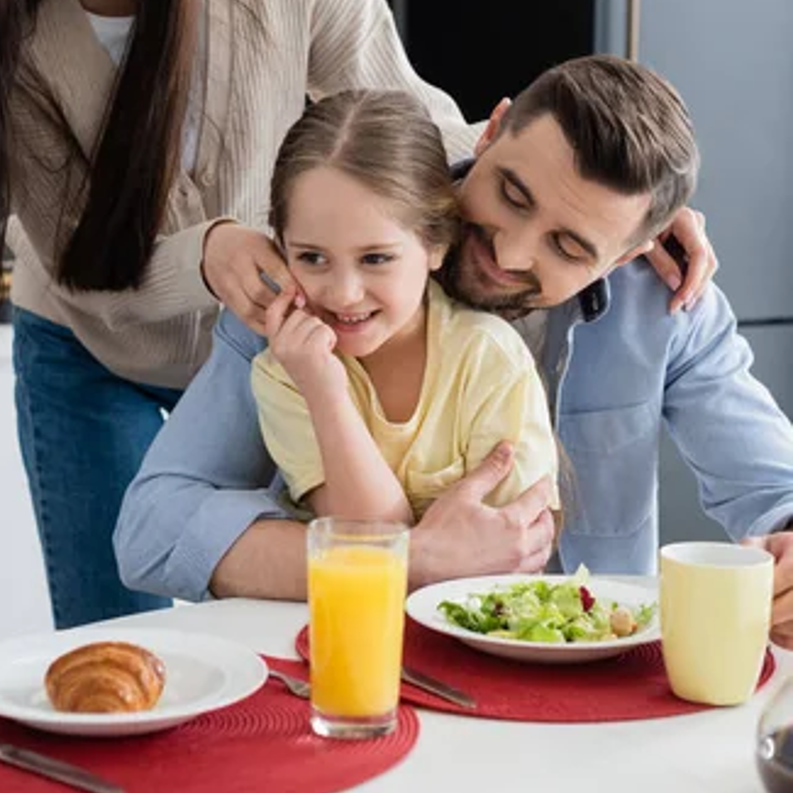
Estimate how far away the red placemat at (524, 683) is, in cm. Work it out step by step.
Endpoints: (402, 686), (694, 711)
True span ≈ 22.3 cm
Span in the image = √((694 - 402)² + (711 - 686)²) = 293 px
Focal length ≈ 2800 px
Depth = focal length × true span / span in the image = 2800 × 22.3 / 293 = 213.1 cm
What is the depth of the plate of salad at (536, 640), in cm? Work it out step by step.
Endpoints: (408, 618), (657, 618)
True span ≈ 19.5 cm
Span in the image = 657 - 408 = 249 px
Depth = focal length × true span / span in the image = 2800 × 19.5 / 249 = 219.3 cm
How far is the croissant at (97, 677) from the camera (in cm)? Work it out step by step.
Endpoints: (44, 677), (165, 677)
True span ≈ 8.5 cm
Span in the image = 165 - 44 = 121 px
Depth = focal length × true span / span in the image = 2800 × 8.5 / 121 = 196.7 cm
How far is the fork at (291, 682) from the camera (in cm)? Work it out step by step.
Endpoints: (268, 676), (310, 693)
True span ≈ 3.4 cm
Span in the image = √((310 - 268)² + (693 - 676)²) = 45 px
Depth = focal length × true span / span in the image = 2800 × 3.4 / 45 = 211.6 cm
